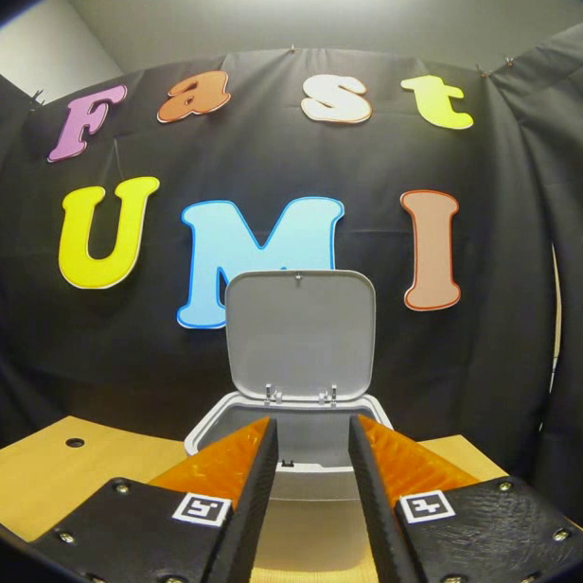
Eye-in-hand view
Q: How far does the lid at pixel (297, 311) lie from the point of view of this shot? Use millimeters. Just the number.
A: 375
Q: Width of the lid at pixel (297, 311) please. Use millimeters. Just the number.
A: 193
